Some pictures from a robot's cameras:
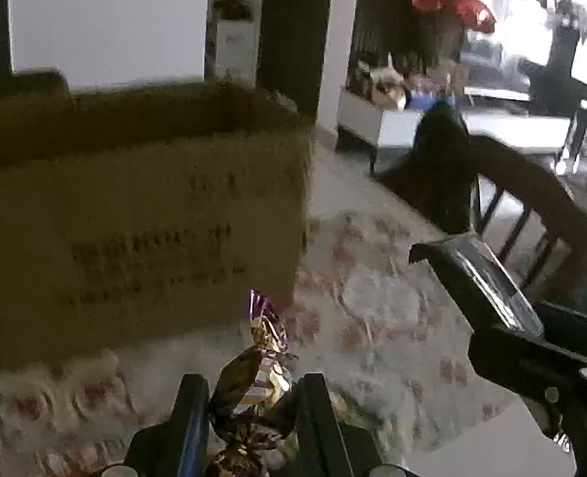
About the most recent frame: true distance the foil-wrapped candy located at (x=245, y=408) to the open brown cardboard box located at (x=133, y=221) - 7.5 inches.
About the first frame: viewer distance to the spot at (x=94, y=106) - 13.9 inches.
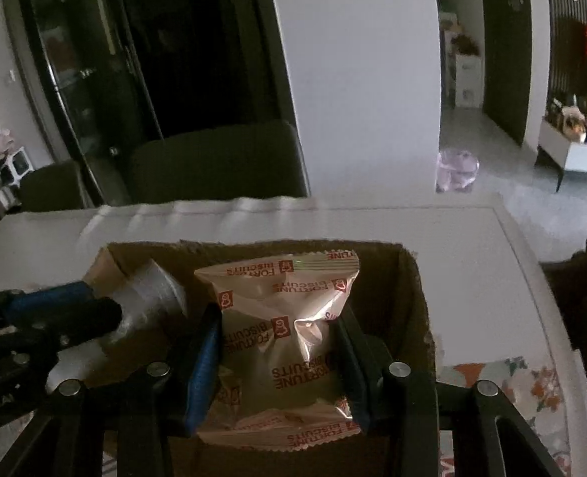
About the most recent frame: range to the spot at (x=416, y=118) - 43.1 inches.
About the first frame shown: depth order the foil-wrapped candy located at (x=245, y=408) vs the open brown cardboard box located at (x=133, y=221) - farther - The open brown cardboard box.
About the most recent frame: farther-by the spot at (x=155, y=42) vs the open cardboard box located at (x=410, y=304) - 37.5 inches.
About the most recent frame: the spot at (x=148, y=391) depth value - 2.7 inches.
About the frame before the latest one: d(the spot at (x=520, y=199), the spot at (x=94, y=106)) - 21.7 inches.
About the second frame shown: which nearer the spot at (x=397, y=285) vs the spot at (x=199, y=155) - The spot at (x=397, y=285).
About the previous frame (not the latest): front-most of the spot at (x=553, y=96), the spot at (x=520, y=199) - The spot at (x=520, y=199).
